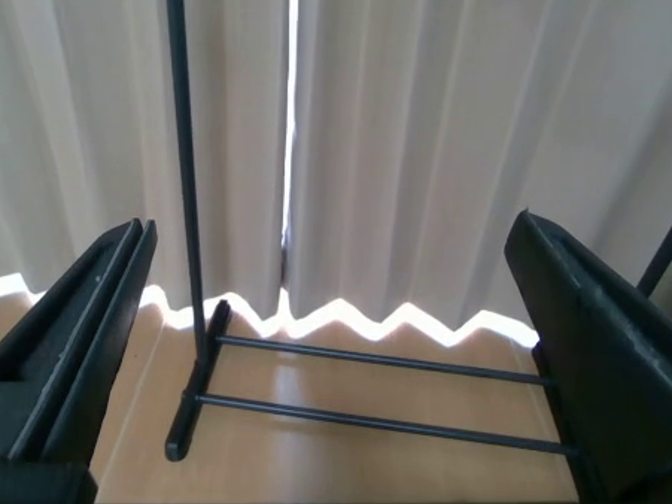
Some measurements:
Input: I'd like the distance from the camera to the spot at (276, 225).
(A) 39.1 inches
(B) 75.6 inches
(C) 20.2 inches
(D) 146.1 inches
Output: (A) 39.1 inches
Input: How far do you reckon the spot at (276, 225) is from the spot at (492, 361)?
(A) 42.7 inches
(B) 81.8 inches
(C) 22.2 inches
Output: (C) 22.2 inches
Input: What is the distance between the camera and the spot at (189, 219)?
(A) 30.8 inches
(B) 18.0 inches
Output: (A) 30.8 inches
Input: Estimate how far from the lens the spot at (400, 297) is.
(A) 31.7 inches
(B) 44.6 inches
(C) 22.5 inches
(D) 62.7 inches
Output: (B) 44.6 inches
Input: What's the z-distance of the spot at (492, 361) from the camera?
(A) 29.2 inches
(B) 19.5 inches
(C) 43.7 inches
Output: (C) 43.7 inches
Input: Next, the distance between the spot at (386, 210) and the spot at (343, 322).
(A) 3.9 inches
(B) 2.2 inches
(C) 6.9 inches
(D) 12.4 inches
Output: (D) 12.4 inches
